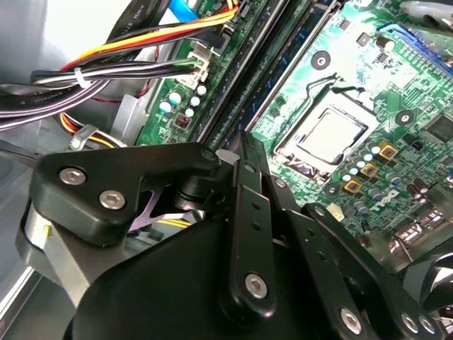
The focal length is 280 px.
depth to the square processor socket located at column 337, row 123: 19.4 cm.
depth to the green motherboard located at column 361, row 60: 17.4 cm.
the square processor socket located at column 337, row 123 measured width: 6.7 cm.
